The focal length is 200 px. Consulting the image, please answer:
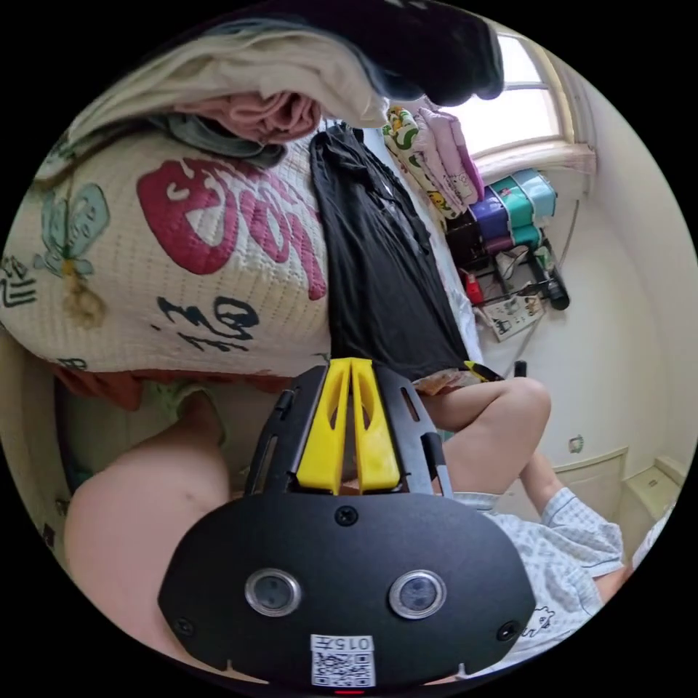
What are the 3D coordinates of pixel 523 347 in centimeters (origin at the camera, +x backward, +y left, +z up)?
(-209.0, -222.2, 11.8)

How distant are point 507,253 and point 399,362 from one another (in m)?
2.762

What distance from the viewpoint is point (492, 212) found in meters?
1.566

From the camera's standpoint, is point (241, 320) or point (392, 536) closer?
point (392, 536)

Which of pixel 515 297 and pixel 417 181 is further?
pixel 515 297

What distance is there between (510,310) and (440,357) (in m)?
2.512

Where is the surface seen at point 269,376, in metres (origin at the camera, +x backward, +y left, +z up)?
(-0.348, 0.148, -0.037)

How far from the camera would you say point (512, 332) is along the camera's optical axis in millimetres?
2164

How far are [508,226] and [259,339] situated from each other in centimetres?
279.3

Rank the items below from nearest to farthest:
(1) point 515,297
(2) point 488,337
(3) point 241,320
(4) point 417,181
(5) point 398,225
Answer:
(3) point 241,320 < (5) point 398,225 < (4) point 417,181 < (1) point 515,297 < (2) point 488,337

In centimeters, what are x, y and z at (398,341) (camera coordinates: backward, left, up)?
(-30.4, -7.0, 2.3)

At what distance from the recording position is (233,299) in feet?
0.545

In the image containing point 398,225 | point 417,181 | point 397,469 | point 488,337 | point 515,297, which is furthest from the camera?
point 488,337

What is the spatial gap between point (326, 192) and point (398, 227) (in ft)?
0.735

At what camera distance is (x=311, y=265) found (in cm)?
21.2

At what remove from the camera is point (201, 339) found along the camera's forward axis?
19.4cm

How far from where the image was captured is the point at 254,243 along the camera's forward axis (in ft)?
0.517

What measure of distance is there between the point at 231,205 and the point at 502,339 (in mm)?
2979

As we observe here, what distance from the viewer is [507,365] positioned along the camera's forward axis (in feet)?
7.228

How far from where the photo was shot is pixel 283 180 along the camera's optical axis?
0.213 meters

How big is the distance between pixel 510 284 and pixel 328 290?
2.857 m

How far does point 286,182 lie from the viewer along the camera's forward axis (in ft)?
0.700

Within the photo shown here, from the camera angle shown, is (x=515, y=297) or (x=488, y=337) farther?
(x=488, y=337)
